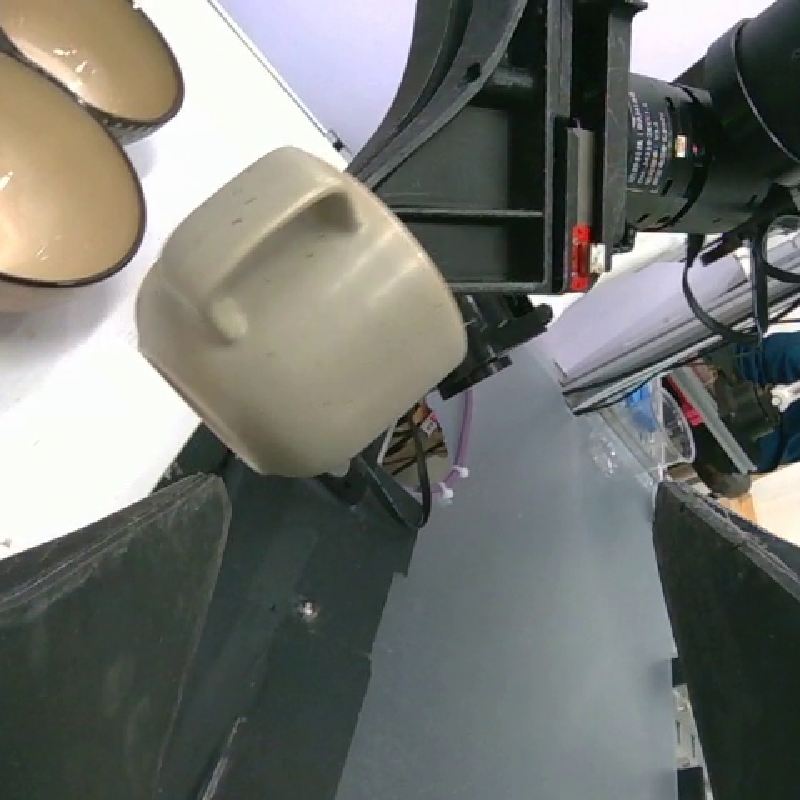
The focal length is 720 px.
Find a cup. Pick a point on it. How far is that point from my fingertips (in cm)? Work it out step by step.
Where the fingertips would meet: pixel (437, 491), depth ≈ 14.9 cm
Cup: pixel (294, 309), depth ≈ 13.7 cm
Ahead = object depth − fingertip depth = 13.7 − 14.9 = -1.2 cm
Right of the fingertips ≈ -2.7 cm
Down from the fingertips ≈ -3.6 cm
Straight-line distance = √(ahead² + right² + down²) = √((-1.2)² + (-2.7)² + (-3.6)²) = 4.7 cm
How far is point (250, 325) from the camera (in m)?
0.135
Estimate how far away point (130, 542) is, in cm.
10.6
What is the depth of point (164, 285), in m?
0.131
